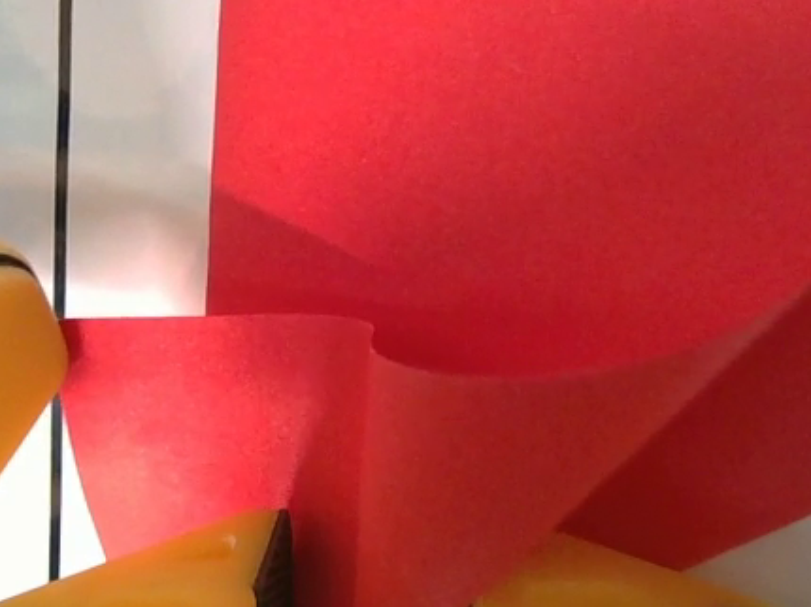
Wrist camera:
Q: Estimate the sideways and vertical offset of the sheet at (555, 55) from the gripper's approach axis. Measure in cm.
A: Right by 2.0 centimetres, up by 5.8 centimetres.
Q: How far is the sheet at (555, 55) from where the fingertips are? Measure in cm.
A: About 6.2 centimetres.
